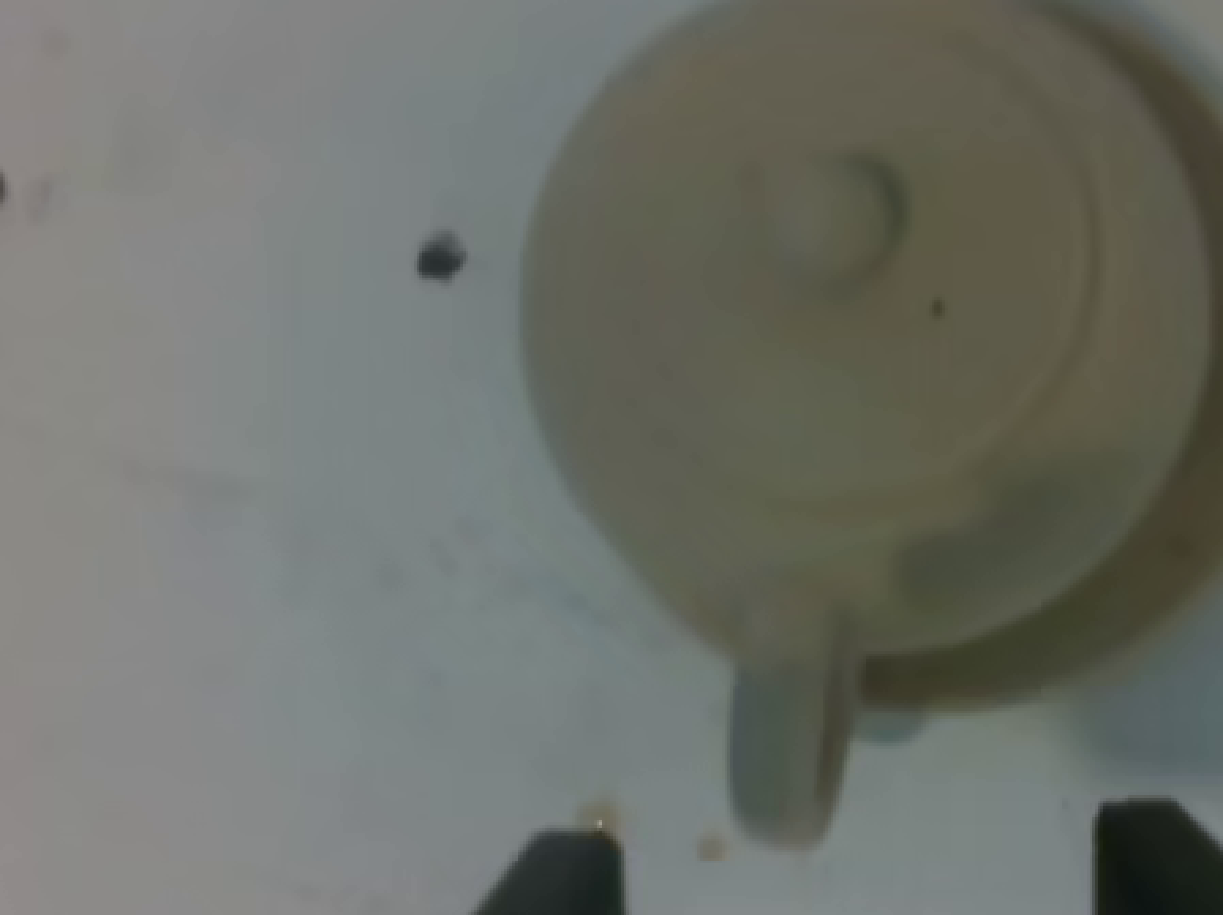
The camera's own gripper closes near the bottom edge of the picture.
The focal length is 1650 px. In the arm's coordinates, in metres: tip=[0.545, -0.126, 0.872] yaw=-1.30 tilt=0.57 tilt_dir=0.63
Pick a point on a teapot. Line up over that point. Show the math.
Teapot: pixel (862, 306)
Going straight down, the gripper lands at: (963, 784)
Gap right in the picture ≈ -0.004 m
Gap up in the picture ≈ 0.055 m
Picture right, in the arm's axes = (cos(yaw), sin(yaw)) = (cos(-1.30), sin(-1.30)) = (0.267, -0.964)
Picture up, in the arm's axes = (-sin(yaw), cos(yaw)) = (0.964, 0.267)
Move = gap right × picture right + gap up × picture up = -0.004 × (0.267, -0.964) + 0.055 × (0.964, 0.267) = (0.052, 0.019) m
Target = tip + move = (0.545, -0.126) + (0.052, 0.019) = (0.597, -0.107) m
Length of the move = √(0.052² + 0.019²) = 0.055 m
Lined up to begin with (within 0.02 m)? 0.055 ≥ 0.02, so no
